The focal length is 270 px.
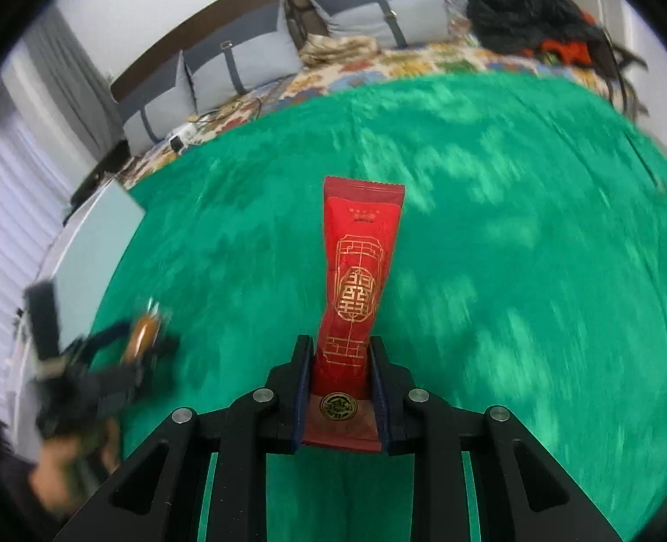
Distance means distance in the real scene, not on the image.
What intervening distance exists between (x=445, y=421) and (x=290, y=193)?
24.3 centimetres

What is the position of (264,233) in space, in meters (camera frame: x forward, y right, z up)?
(0.240, -0.062, 0.034)

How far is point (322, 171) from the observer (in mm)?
266

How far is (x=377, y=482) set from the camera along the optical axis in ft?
0.355

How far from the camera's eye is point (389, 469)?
111mm

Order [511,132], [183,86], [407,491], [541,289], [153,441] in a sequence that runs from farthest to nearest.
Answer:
[183,86], [511,132], [541,289], [407,491], [153,441]

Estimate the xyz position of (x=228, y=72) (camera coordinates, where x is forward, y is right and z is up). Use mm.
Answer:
(954, -491, 929)

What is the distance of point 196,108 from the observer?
3.690ft

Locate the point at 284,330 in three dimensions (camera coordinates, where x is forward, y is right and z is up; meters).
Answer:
(0.177, -0.033, -0.040)

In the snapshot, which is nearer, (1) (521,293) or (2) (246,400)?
(2) (246,400)

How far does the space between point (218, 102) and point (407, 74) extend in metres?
0.932

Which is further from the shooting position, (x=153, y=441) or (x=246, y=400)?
(x=246, y=400)

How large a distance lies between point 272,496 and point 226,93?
1.413 m

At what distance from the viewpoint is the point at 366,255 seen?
11.2cm

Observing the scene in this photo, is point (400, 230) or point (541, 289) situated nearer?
point (541, 289)

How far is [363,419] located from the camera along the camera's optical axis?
0.298 feet

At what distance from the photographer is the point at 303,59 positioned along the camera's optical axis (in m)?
0.927

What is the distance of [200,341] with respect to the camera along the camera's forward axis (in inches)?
7.51

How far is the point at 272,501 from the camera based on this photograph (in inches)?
4.41

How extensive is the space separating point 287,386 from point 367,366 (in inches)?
1.36

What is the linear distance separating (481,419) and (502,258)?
126 mm

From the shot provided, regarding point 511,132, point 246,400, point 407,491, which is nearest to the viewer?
point 246,400

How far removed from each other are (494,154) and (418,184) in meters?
0.092
